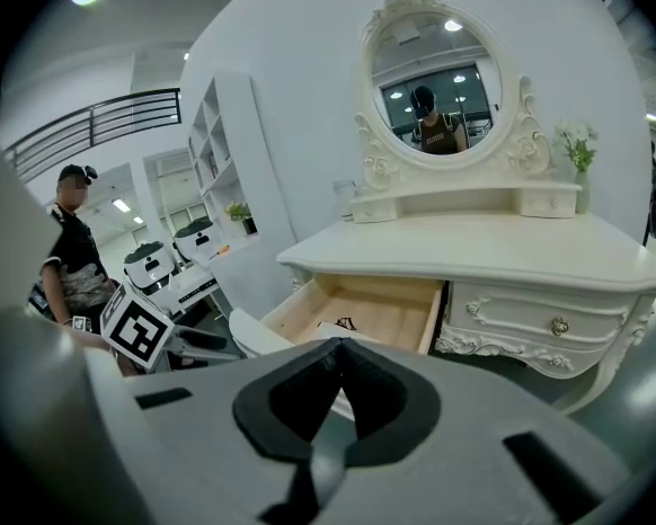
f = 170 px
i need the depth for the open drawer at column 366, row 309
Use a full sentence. Looking through the camera, the open drawer at column 366, row 309 is about 40.1 cm away.
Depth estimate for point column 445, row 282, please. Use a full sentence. The depth of point column 445, row 282 is 27.1 cm.
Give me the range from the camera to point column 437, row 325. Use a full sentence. The depth of point column 437, row 325 is 29.7 cm.
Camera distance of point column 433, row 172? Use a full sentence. Point column 433, row 172 is at a depth of 46.0 cm.
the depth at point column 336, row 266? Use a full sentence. From the lens, point column 336, row 266 is about 36.0 cm away.
